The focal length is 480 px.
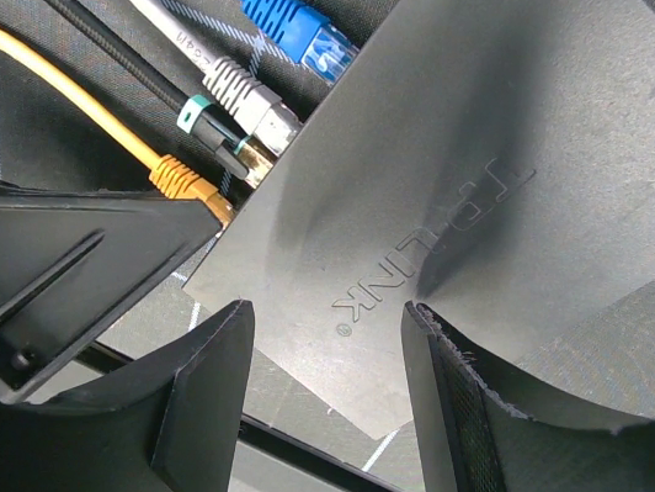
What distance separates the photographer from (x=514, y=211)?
128 millimetres

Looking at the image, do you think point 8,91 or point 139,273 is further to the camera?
point 8,91

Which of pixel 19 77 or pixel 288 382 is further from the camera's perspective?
pixel 288 382

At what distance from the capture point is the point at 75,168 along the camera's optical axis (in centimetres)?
20.1

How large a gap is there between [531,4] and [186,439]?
4.43 inches

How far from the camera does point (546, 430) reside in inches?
1.96

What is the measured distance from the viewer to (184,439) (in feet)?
0.269

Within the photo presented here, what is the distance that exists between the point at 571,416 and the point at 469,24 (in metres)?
0.087

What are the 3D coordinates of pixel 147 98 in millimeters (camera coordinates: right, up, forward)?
(-65, 53, 175)

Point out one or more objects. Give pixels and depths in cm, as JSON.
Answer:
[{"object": "yellow plug", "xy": [180, 184], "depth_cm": 17.1}]

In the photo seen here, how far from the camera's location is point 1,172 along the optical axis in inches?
8.49

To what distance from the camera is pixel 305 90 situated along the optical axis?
0.511 ft

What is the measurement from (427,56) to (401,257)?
2.26 inches

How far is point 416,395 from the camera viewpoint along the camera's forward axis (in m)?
0.126

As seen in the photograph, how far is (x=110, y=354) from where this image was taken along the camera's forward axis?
0.265 m

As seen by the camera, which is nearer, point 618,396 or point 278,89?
point 278,89

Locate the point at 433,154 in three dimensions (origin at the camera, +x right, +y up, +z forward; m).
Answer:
(0.028, 0.024, 0.127)

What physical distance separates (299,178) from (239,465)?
20.3 centimetres
